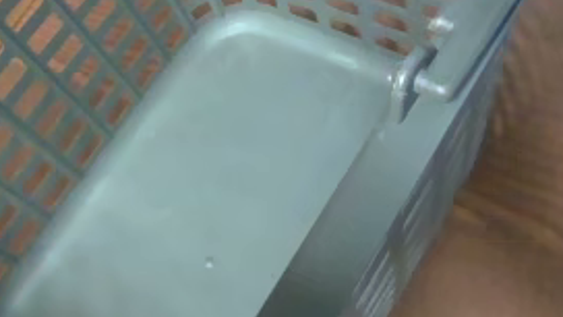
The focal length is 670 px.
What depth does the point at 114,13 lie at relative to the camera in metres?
0.434

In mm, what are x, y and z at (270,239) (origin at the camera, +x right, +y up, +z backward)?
(-9, -52, -445)

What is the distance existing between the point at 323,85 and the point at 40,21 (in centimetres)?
20.0

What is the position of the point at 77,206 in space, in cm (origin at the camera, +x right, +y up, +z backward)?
(-14.8, -3.4, -48.0)

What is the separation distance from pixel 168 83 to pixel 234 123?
63 millimetres

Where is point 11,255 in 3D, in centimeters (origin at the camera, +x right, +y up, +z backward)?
(-18.7, -6.7, -45.4)

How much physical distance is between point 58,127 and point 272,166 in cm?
14.7

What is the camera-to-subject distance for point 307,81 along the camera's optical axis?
0.486m

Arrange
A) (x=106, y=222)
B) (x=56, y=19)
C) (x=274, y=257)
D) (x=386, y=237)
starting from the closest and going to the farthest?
1. (x=386, y=237)
2. (x=56, y=19)
3. (x=274, y=257)
4. (x=106, y=222)

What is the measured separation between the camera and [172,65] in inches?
19.87

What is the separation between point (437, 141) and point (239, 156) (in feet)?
1.031

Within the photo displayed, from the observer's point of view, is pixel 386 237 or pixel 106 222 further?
pixel 106 222

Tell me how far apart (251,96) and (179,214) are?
10.1cm

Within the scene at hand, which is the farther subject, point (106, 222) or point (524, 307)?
point (106, 222)

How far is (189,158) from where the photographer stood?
0.483 metres

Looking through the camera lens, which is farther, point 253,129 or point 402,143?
point 253,129

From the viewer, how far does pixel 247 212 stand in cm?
45.6

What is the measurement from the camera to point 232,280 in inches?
17.31

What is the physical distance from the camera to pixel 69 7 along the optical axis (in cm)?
40.8

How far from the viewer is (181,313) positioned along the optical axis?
1.438ft

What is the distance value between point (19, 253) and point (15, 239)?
0.013 metres

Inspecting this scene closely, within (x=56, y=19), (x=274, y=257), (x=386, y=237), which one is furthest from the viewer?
(x=274, y=257)

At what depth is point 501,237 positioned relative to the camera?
0.436 m
